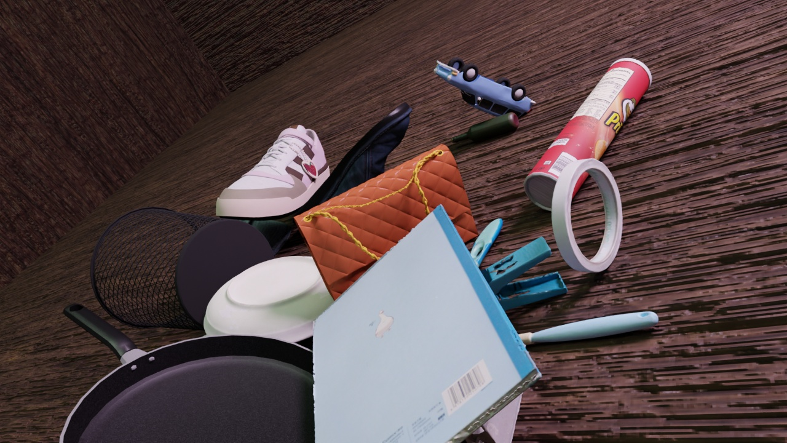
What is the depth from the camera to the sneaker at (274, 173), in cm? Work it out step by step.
Edges: (312, 129), (225, 217)
Actual span across the view ≈ 19.8 cm
Span in the image = √((312 − 225)² + (217 − 129)²) = 124 px
Focal length ≈ 560 px
Depth = focal length × actual span ÷ span in the image = 560 × 19.8 ÷ 124 = 89.4 cm
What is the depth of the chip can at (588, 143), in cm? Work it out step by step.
Edges: (642, 62), (535, 204)
Actual span across the view ≈ 19.3 cm
Span in the image = √((642 − 535)² + (204 − 62)²) = 178 px
Depth = focal length × actual span ÷ span in the image = 560 × 19.3 ÷ 178 = 60.7 cm
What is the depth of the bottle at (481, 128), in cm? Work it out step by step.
Edges: (451, 140), (518, 120)
Actual span across the view ≈ 10.0 cm
Span in the image = √((518 − 451)² + (140 − 120)²) = 70 px
Depth = focal length × actual span ÷ span in the image = 560 × 10.0 ÷ 70 = 80.0 cm
